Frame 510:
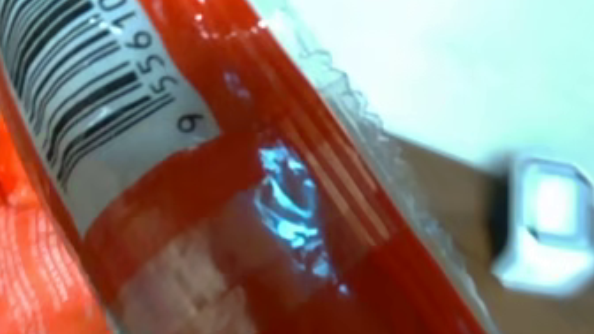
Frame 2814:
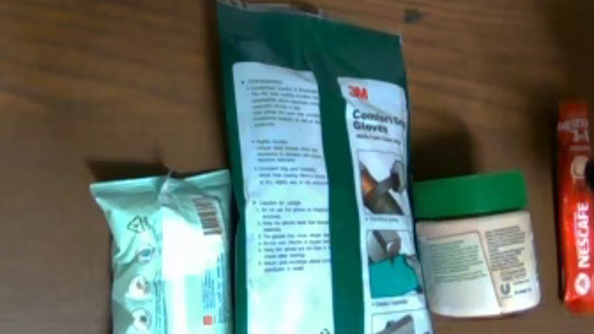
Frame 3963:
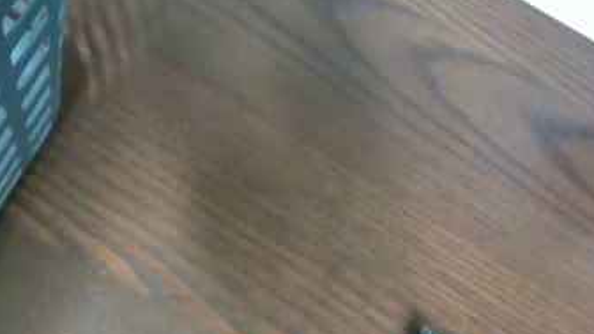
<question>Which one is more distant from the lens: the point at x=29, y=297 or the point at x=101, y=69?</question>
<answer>point at x=101, y=69</answer>
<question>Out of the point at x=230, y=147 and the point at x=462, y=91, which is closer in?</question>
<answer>point at x=230, y=147</answer>
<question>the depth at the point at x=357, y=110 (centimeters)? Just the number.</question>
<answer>42</answer>
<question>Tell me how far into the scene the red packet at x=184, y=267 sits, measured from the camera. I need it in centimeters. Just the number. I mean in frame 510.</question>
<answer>8</answer>
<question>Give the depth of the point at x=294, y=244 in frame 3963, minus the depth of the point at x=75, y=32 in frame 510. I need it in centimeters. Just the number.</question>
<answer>29</answer>
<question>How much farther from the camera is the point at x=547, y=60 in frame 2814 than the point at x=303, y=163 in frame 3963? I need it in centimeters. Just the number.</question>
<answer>6</answer>
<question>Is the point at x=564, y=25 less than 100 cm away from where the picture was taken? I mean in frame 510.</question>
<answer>yes</answer>
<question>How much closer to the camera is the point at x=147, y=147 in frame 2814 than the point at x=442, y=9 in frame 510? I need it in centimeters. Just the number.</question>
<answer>26</answer>
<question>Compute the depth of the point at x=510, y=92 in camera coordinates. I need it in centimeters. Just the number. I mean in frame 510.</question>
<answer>64</answer>
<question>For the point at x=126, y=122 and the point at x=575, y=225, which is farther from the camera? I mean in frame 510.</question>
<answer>point at x=575, y=225</answer>
